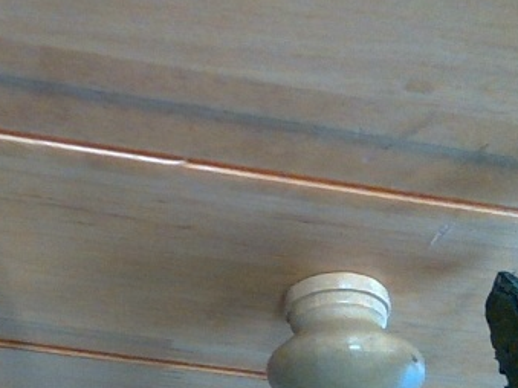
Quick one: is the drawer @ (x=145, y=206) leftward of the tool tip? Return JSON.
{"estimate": true}
